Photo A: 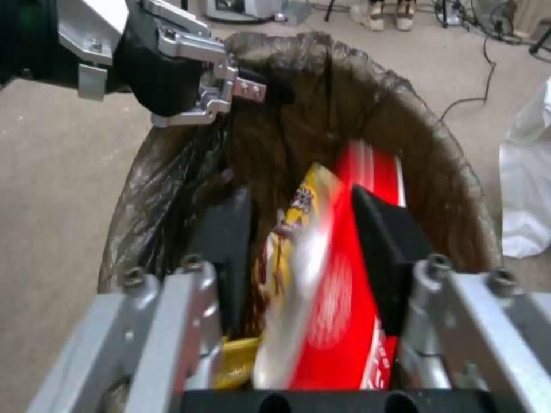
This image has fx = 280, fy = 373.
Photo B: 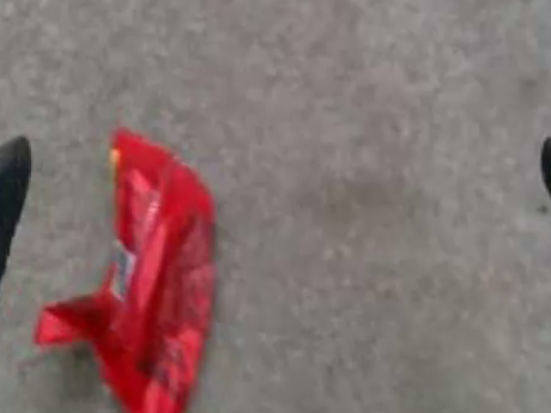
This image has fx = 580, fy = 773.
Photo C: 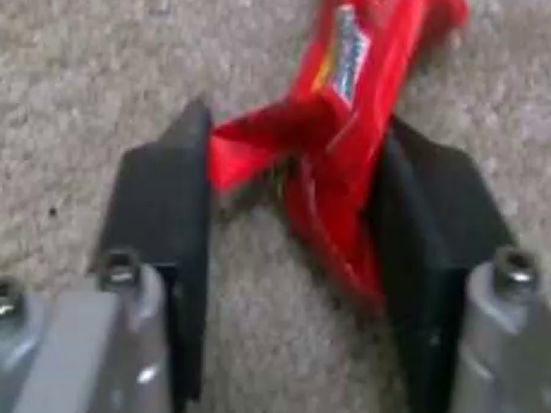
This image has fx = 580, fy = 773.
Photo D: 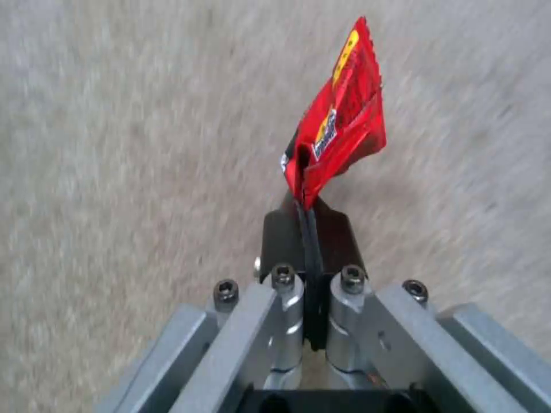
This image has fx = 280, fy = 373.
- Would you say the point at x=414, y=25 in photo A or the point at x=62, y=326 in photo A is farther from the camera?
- the point at x=414, y=25 in photo A
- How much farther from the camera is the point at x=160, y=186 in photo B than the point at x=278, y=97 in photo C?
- 0.06 m
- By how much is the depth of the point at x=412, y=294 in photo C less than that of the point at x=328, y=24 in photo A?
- 1.58 m
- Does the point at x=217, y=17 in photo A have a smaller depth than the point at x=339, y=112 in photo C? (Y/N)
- N
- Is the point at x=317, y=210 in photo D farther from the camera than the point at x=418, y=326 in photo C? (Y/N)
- Y
